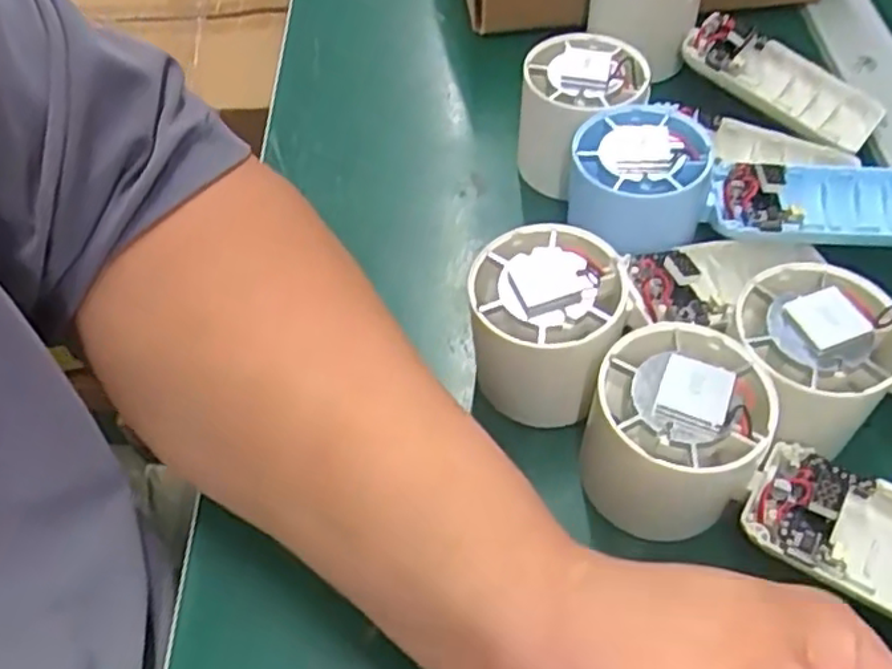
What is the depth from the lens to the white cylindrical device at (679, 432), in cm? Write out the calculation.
Opposite edges: (679, 322), (679, 541)
True span parallel to the image plane ≈ 7.3 cm
Span in pixels = 541 - 322 = 219 px
Focal length ≈ 790 px
Distance = focal length · true span / span in pixels = 790 · 7.3 / 219 = 26.3 cm
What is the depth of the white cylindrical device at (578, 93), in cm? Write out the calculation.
Opposite edges: (564, 33), (564, 200)
True span parallel to the image plane ≈ 7.5 cm
Span in pixels = 200 - 33 = 167 px
Distance = focal length · true span / span in pixels = 790 · 7.5 / 167 = 35.5 cm
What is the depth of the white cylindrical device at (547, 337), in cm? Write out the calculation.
Opposite edges: (547, 222), (547, 428)
True span parallel to the image plane ≈ 7.4 cm
Span in pixels = 428 - 222 = 206 px
Distance = focal length · true span / span in pixels = 790 · 7.4 / 206 = 28.4 cm
